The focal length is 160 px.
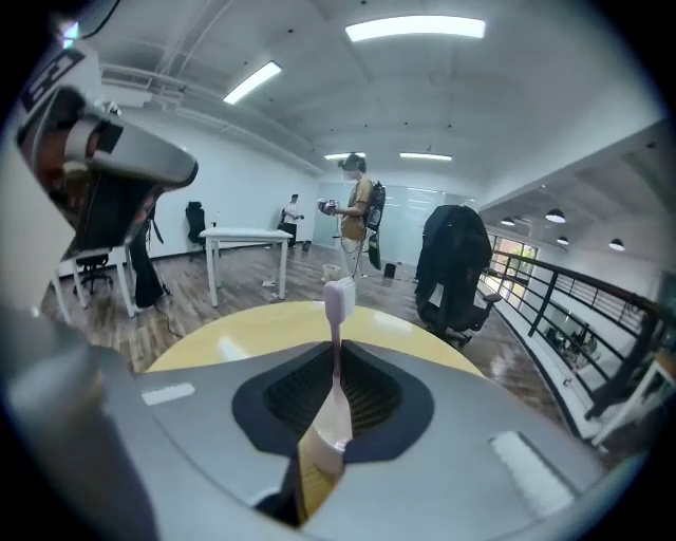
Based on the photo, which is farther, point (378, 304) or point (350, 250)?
point (378, 304)

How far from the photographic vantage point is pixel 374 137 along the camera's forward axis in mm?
3369

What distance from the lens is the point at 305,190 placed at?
4.632 meters

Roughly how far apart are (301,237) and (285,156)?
2.433m

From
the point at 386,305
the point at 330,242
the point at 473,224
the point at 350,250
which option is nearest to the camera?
the point at 473,224

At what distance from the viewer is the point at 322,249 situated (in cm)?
460.6

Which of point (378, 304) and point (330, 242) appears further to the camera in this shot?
point (330, 242)

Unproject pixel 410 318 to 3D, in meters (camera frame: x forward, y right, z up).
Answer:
(1.621, 0.786, -0.560)

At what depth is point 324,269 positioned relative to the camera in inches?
91.34

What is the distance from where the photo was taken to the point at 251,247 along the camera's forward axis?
385.3 centimetres

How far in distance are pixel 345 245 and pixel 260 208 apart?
327.6 centimetres

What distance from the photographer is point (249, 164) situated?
311.6cm

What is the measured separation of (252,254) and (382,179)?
3855 millimetres

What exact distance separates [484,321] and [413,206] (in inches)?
143.51

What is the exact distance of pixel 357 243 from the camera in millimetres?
1441

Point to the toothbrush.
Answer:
(338,302)

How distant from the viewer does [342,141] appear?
3.761m

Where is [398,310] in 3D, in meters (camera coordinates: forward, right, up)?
(1.789, 0.711, -0.504)
